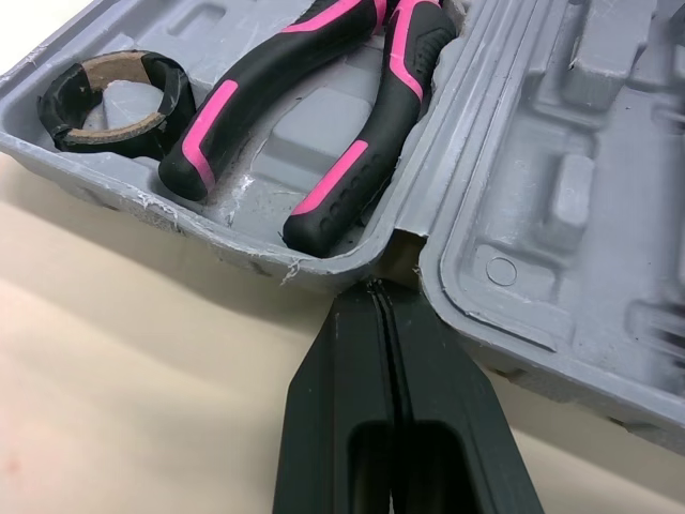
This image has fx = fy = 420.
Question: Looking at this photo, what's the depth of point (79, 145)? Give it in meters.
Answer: That's 0.109 m.

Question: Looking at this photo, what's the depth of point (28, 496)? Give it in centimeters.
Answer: About 8.7 cm from the camera.

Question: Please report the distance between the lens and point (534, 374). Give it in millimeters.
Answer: Roughly 82 mm from the viewpoint.

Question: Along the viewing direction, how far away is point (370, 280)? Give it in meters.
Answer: 0.093 m from the camera.

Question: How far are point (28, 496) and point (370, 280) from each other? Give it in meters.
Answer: About 0.084 m.

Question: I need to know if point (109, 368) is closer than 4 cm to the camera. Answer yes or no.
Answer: No

